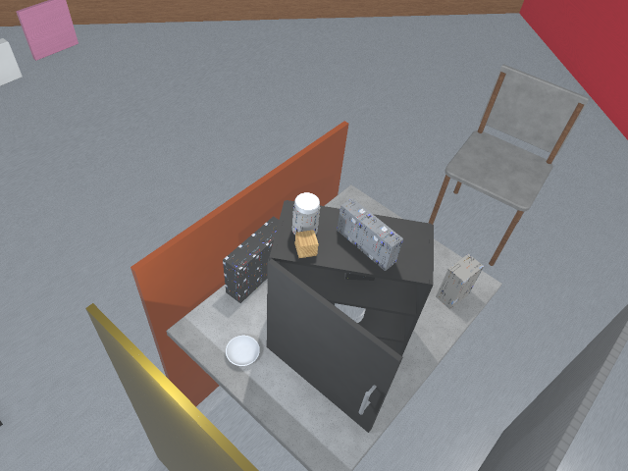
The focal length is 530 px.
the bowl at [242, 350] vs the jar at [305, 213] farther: The bowl
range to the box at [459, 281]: 1.56 m
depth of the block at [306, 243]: 1.20 m
